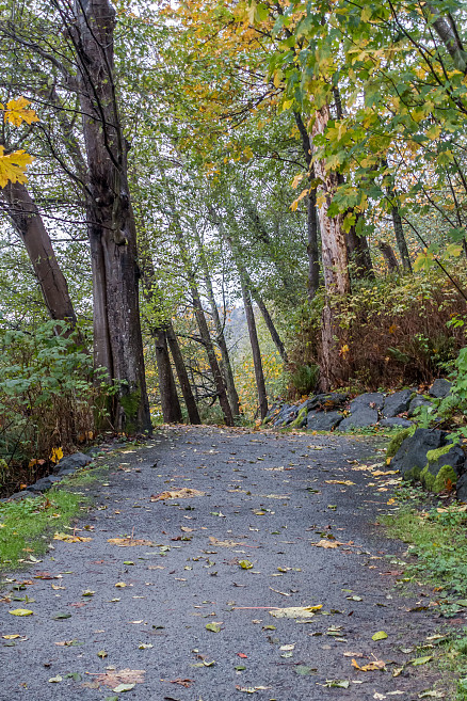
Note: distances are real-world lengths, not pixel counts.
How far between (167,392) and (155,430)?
271 inches

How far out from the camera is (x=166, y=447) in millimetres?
8052

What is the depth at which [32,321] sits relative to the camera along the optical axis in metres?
12.0

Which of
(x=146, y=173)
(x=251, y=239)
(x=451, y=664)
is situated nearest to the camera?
(x=451, y=664)

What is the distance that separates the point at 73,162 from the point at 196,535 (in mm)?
7605

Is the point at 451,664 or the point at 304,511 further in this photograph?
the point at 304,511

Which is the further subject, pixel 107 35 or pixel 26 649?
pixel 107 35

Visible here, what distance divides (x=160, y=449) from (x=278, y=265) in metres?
11.1

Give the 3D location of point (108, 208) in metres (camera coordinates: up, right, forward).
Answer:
(2.09, -1.85, 8.72)

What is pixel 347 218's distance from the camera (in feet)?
10.9

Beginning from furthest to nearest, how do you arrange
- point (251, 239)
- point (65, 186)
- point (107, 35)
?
point (251, 239), point (65, 186), point (107, 35)

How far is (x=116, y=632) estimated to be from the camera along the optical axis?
2909 mm

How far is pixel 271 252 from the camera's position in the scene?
17.4 meters

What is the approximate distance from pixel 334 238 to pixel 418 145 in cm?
881

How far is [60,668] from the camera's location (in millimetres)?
2517

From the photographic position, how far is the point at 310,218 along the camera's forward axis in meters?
13.6

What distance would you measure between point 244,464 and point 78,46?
548 cm

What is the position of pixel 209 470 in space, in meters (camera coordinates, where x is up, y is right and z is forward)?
(-1.39, -0.28, 6.81)

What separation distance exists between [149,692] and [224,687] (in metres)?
0.31

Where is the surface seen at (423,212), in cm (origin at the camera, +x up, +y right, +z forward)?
(77, 107, 336)

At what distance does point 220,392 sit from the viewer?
18.2 metres

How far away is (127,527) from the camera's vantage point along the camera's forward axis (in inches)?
189
